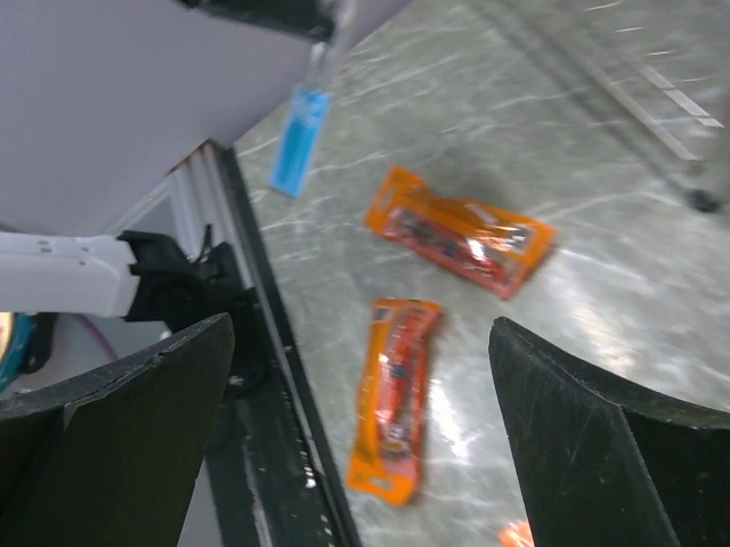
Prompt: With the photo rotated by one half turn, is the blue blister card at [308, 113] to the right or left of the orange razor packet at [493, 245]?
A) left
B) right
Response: B

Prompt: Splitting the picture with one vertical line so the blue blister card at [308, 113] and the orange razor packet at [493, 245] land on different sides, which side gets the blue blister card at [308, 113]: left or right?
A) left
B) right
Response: A

